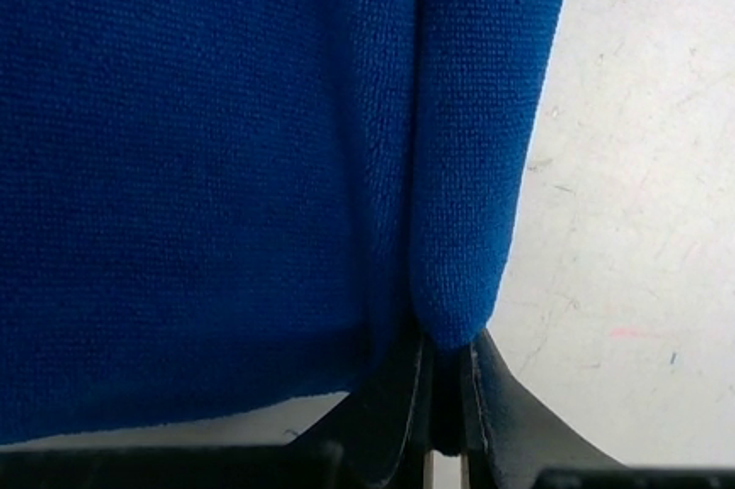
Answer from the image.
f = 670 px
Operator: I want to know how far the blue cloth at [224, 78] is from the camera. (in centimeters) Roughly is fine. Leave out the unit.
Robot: 12
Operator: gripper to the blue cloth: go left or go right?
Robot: left
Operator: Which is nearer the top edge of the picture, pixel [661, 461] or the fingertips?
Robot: the fingertips
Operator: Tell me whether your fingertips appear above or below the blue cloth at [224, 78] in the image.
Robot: below
